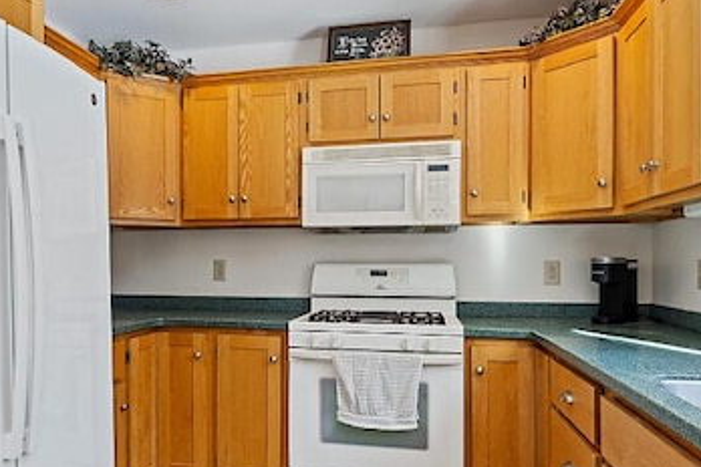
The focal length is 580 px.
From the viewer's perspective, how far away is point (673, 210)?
2.46 metres

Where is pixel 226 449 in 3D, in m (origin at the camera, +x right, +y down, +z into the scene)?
(-0.59, 1.02, 2.63)

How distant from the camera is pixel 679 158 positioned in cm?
190

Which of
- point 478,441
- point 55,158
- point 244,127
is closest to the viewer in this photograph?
point 55,158

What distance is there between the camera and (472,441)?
8.13 feet

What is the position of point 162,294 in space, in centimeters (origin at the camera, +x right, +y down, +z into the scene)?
(-111, 36, 330)

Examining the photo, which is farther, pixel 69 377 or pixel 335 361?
pixel 335 361

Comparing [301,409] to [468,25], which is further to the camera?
[468,25]

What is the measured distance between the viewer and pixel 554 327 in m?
2.60

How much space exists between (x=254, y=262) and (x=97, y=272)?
1.60 metres

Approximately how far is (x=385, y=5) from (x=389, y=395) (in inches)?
70.3

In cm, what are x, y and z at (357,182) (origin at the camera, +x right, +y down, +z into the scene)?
(2, -24, 281)

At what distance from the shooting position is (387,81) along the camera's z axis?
287cm

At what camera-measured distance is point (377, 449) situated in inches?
97.8

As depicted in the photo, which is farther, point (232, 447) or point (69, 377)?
point (232, 447)

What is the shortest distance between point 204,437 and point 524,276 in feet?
5.83

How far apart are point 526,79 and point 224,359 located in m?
1.89

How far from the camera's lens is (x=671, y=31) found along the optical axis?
1969mm

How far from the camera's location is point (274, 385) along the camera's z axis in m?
2.61

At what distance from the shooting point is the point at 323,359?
2.53 metres

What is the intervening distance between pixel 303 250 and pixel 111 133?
115 centimetres

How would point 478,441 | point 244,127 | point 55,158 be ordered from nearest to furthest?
point 55,158 < point 478,441 < point 244,127

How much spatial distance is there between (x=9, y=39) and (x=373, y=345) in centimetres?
174
